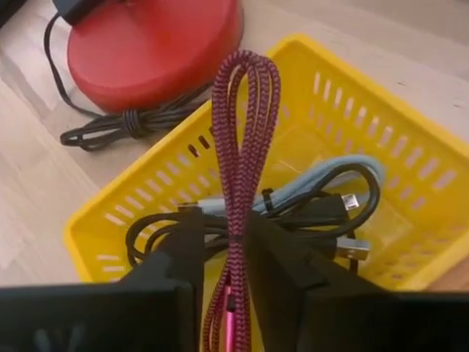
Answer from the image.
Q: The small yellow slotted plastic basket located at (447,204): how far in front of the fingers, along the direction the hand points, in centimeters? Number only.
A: 1.8
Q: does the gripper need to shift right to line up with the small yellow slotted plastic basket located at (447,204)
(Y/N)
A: Y
